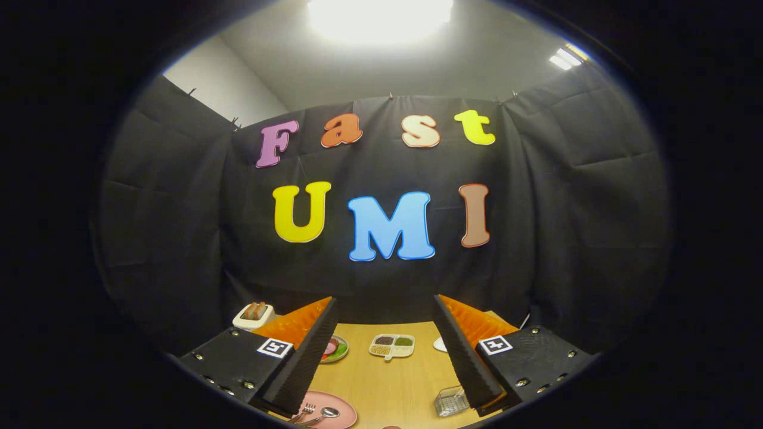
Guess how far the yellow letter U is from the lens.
~819mm

